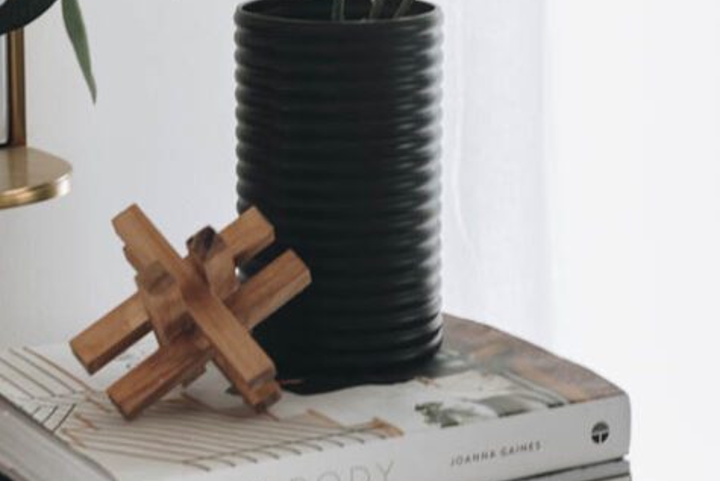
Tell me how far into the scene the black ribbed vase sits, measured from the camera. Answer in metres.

In camera coordinates, the black ribbed vase has a depth of 1.36 m.

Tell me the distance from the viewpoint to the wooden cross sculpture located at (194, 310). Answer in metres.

In this image, the depth of the wooden cross sculpture located at (194, 310) is roughly 1.32 m.

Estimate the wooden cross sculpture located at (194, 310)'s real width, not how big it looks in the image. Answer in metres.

In reality, the wooden cross sculpture located at (194, 310) is 0.11 m wide.

